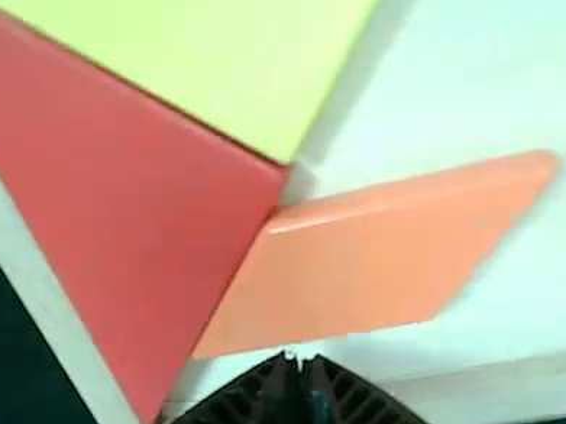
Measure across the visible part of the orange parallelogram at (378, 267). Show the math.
True size ≈ 2.9 cm
Opposite edges: (361, 190), (391, 325)
Size in the image = √((391 - 361)² + (325 - 190)²) = 138 px
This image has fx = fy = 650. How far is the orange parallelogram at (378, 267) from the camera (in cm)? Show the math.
Depth = focal length · true size / size in the image = 650 · 2.9 / 138 = 13.7 cm
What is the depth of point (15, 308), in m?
0.143
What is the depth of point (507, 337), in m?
0.132
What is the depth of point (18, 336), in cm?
14.6
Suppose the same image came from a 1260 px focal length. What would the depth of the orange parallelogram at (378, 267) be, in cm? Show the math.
Depth = focal length · true size / size in the image = 1260 · 2.9 / 138 = 26.5 cm
